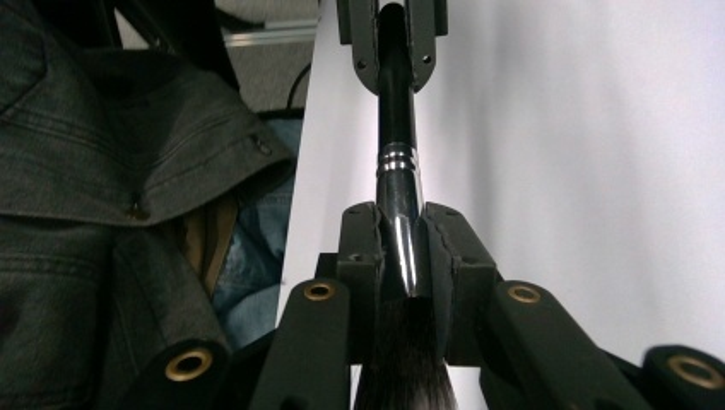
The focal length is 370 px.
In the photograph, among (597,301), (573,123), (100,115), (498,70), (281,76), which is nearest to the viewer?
(597,301)

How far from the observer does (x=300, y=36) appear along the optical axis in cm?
116.9

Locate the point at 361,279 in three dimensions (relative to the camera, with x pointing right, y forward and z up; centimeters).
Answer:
(0.0, 7.4, -1.5)

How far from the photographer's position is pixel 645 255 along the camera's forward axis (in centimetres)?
18.2

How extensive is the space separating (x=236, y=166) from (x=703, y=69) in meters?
0.319

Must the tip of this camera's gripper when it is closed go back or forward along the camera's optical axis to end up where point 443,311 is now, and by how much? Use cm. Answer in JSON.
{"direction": "back", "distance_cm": 3.4}

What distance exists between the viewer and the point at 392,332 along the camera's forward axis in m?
0.081

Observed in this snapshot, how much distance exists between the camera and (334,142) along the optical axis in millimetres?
241

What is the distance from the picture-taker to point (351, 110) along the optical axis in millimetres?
249

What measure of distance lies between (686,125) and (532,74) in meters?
0.087

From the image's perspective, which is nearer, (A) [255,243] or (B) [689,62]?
(B) [689,62]

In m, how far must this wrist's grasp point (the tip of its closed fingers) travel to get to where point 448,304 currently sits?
0.040

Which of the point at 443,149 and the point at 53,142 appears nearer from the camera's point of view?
the point at 443,149

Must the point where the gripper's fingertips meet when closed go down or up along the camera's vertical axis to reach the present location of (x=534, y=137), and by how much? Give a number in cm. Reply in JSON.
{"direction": "up", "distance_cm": 4.6}

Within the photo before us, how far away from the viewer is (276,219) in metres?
0.335

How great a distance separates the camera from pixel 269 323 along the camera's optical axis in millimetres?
304

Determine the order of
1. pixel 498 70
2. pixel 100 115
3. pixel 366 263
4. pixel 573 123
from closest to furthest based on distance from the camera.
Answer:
pixel 366 263 < pixel 573 123 < pixel 498 70 < pixel 100 115

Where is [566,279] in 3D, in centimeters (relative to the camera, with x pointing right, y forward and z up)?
(10.2, 18.4, -3.7)

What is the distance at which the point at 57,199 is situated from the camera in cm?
24.3

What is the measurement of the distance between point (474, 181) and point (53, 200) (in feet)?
0.880

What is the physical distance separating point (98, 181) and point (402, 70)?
25.4 centimetres

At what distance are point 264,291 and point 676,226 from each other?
0.285m

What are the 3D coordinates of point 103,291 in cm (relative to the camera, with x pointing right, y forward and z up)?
(-18.3, 26.1, -6.1)

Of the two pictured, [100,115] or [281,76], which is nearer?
[100,115]

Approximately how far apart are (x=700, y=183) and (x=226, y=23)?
1315 mm

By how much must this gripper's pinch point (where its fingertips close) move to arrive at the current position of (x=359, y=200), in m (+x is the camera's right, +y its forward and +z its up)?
(-0.010, 0.109, 0.009)

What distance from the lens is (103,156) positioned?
28.1 centimetres
